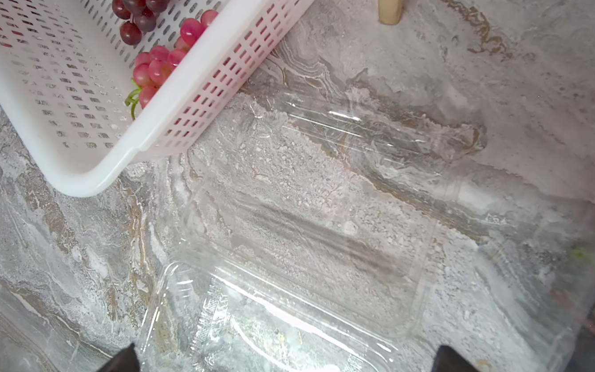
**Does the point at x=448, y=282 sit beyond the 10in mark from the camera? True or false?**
false

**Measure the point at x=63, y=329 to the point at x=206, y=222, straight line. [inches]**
8.2in

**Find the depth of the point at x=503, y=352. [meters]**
0.205m

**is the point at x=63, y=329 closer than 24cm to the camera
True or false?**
false

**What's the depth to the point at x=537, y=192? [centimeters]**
20.6cm

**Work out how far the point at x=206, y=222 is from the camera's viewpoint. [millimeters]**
268mm

